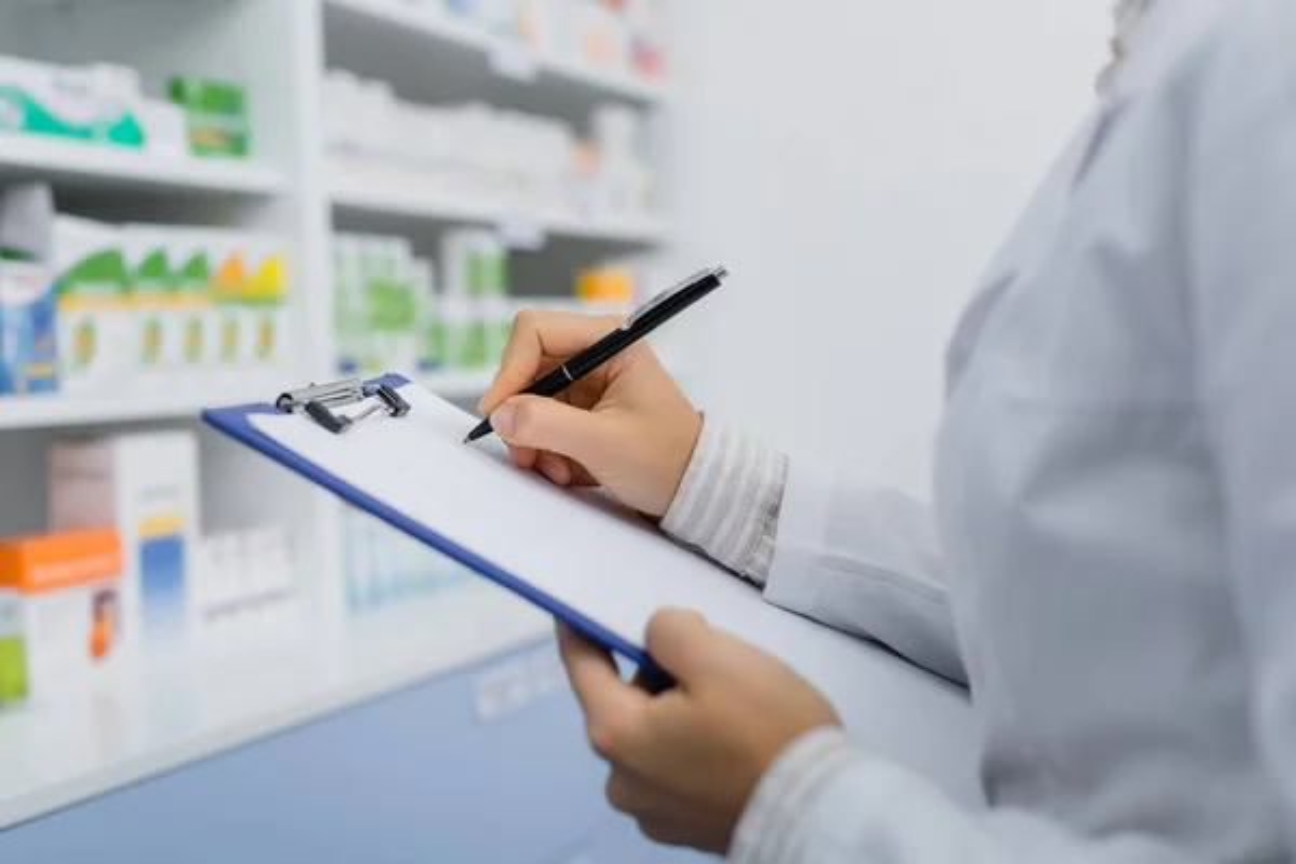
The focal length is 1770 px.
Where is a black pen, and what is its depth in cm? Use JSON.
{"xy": [621, 338], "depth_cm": 77.3}
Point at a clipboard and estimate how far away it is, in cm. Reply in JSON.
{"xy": [586, 558], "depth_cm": 68.5}
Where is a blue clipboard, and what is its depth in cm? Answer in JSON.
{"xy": [426, 534], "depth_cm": 65.3}
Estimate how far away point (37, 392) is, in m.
1.107
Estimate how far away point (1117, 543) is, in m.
0.570
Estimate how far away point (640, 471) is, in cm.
79.8
